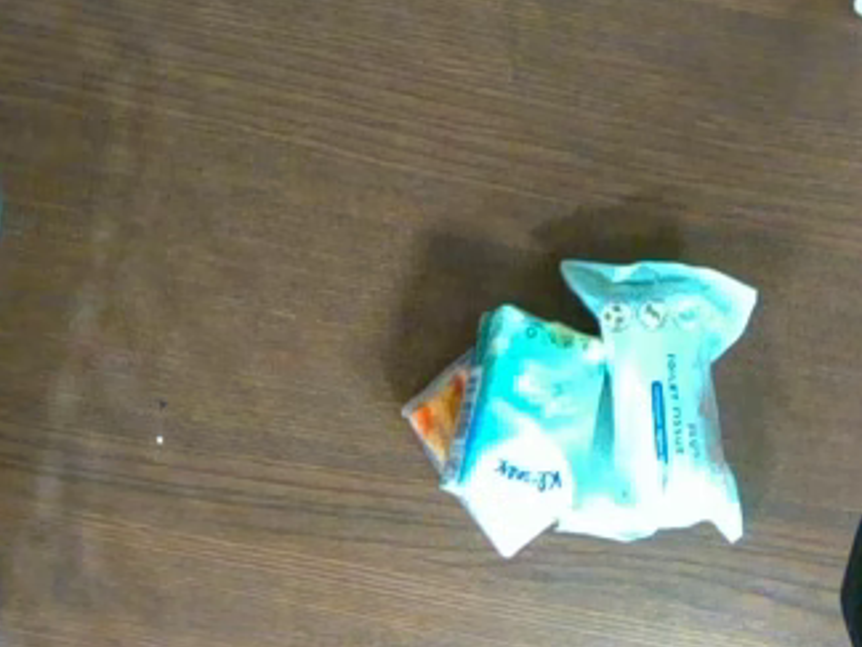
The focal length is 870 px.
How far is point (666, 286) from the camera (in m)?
0.358
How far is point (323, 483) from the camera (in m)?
0.385
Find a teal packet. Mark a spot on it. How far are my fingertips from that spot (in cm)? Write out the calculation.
Where the fingertips would meet: pixel (415, 565), depth ~ 9.5 cm
Teal packet: pixel (669, 307), depth ~ 35.3 cm
Forward = object depth - fingertip depth = 35.3 - 9.5 = 25.8 cm
Right of the fingertips ~ 10.1 cm
Down from the fingertips ~ -1.4 cm
Straight-line distance = sqrt(forward**2 + right**2 + down**2) = sqrt(25.8**2 + 10.1**2 + (-1.4)**2) = 27.7 cm
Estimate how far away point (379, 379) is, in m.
0.389
